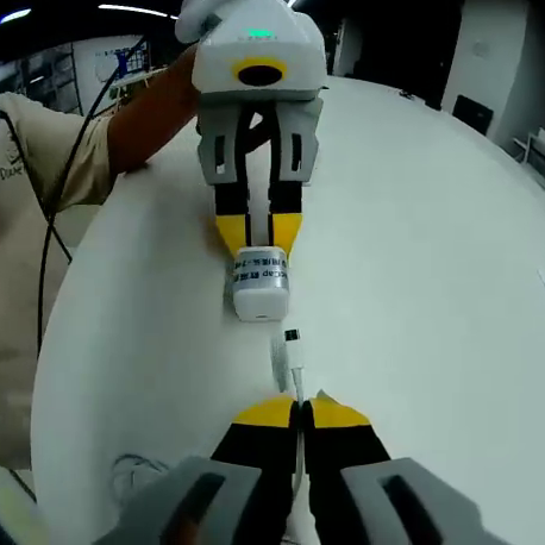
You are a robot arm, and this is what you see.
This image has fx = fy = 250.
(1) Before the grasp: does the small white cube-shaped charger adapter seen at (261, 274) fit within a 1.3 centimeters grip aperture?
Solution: No
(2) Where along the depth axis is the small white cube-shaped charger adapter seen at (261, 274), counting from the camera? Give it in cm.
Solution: 15
